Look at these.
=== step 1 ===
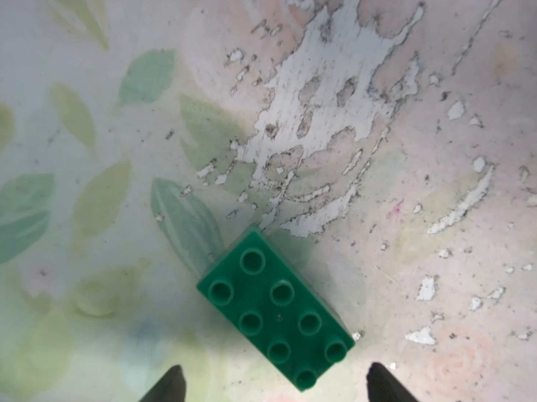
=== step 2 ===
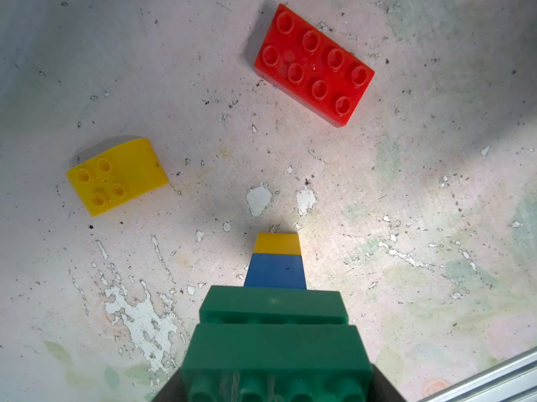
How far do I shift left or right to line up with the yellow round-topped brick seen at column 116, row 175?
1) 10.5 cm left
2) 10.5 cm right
1)

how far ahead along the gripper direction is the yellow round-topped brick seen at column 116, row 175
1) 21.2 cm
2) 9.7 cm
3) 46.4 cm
2)

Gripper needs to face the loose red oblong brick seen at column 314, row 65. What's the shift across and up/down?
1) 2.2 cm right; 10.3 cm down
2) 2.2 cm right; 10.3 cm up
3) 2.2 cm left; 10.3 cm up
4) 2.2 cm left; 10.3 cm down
2)

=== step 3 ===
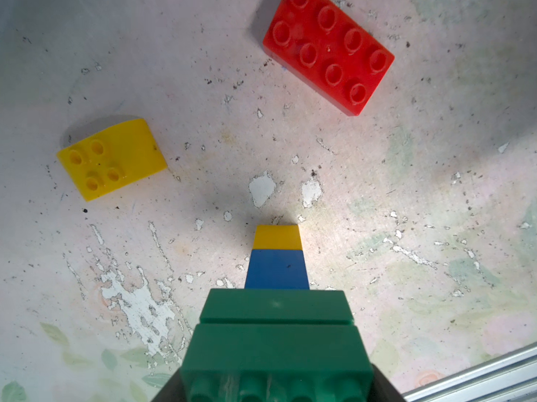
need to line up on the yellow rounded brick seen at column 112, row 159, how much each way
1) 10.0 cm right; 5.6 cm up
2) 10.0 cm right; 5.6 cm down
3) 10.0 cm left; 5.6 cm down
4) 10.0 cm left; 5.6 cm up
4)

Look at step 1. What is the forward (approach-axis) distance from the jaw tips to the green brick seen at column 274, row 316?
0.7 cm.

